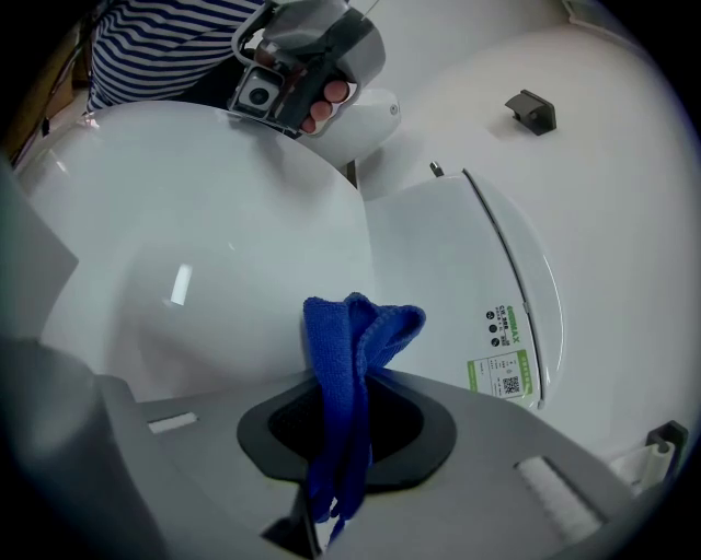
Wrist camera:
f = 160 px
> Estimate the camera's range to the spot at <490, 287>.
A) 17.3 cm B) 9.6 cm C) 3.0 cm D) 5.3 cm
A
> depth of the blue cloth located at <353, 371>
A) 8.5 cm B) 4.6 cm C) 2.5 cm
A
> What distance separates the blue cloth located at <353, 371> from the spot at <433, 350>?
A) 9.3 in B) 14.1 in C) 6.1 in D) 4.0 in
C
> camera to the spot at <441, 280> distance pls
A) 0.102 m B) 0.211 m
B
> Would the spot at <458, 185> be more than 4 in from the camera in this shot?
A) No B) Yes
B
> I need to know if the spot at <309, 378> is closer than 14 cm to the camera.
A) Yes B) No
A
